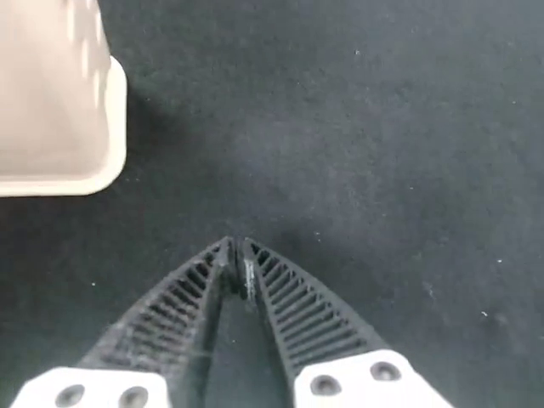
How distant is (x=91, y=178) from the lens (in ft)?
0.52

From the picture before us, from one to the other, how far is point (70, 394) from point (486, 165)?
0.680ft

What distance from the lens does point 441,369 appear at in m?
0.17

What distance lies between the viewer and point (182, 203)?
166mm

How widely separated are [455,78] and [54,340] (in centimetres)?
23.2

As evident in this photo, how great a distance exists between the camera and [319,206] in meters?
0.18

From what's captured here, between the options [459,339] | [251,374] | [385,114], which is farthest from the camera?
[385,114]

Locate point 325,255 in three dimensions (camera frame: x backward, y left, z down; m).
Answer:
(-0.171, -0.026, 0.026)

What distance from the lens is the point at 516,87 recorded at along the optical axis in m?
0.23

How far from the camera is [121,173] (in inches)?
6.52

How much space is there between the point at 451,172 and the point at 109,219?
165mm

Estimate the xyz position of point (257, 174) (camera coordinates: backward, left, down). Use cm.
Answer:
(-17.7, 0.4, -1.1)

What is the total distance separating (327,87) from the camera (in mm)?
201

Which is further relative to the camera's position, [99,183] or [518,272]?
[518,272]

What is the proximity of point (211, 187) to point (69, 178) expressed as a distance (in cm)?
5.7

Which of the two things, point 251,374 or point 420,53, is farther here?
point 420,53

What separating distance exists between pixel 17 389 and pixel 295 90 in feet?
0.56

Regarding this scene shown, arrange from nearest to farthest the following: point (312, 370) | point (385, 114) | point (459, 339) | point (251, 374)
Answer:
point (312, 370)
point (251, 374)
point (459, 339)
point (385, 114)

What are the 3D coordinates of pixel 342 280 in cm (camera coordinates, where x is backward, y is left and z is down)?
(-16.9, -3.3, 3.6)

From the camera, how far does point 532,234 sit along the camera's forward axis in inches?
7.68

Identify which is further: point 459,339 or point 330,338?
point 459,339

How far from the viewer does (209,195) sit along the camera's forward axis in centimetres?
17.0

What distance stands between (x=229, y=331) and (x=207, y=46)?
0.14 meters
